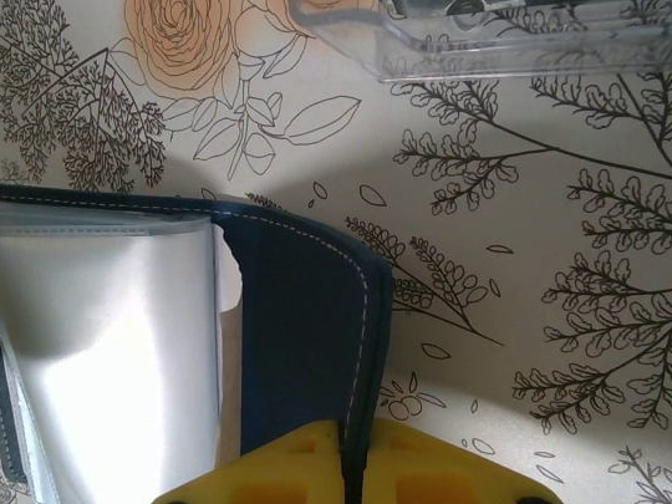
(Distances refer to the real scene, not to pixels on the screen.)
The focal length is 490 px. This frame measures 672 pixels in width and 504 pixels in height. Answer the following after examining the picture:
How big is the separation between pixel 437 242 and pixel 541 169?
2.5 centimetres

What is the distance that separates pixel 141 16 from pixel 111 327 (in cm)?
8.1

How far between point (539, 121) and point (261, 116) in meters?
0.062

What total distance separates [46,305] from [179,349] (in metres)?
0.034

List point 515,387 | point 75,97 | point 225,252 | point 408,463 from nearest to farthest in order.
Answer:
point 408,463, point 515,387, point 225,252, point 75,97

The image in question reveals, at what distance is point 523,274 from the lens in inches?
3.70

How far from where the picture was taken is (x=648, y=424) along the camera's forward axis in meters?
0.088

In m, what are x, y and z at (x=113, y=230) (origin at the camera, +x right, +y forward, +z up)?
(-0.051, 0.113, 0.005)

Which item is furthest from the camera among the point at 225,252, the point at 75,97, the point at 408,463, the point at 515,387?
the point at 75,97

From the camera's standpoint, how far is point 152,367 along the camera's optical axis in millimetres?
121

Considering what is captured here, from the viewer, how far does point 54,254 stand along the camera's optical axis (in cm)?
11.5

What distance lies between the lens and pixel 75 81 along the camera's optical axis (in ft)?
0.481

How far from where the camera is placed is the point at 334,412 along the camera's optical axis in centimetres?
11.5

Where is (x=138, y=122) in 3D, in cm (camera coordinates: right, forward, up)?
(-5.5, 13.7, 3.6)

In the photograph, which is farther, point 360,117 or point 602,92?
point 360,117

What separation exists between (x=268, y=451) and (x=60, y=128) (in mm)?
130

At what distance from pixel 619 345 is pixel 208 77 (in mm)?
109

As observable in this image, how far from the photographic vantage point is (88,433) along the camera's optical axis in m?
0.129

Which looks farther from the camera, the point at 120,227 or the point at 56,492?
the point at 56,492

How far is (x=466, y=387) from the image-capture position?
0.345ft

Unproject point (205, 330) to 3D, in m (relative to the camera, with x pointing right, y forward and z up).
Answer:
(-0.033, 0.124, -0.020)

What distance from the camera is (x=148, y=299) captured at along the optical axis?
11.6 centimetres

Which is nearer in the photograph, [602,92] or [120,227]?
[602,92]
